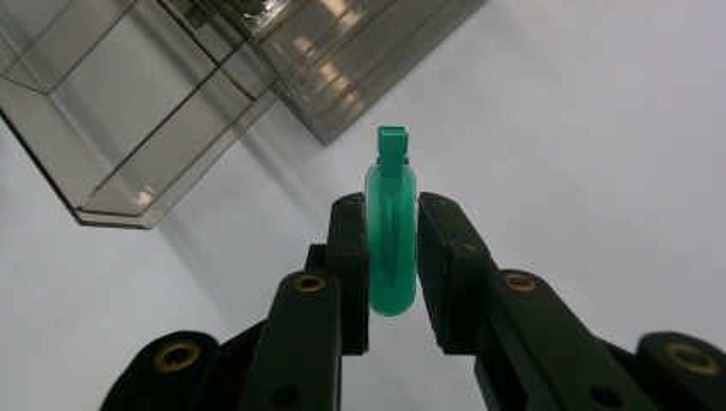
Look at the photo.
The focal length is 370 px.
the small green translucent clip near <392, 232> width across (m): 0.012
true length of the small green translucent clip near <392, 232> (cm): 4.5
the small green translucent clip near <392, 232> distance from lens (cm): 8.9
